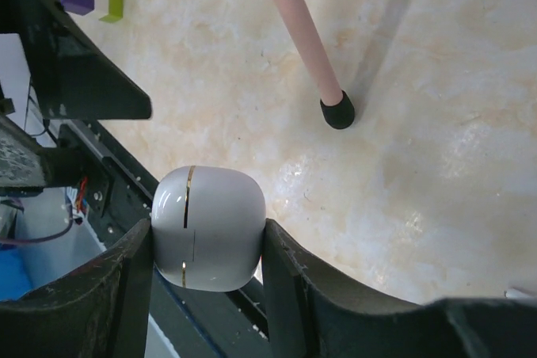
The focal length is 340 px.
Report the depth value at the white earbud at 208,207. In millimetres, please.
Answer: 124 mm
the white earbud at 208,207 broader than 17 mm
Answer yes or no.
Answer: yes
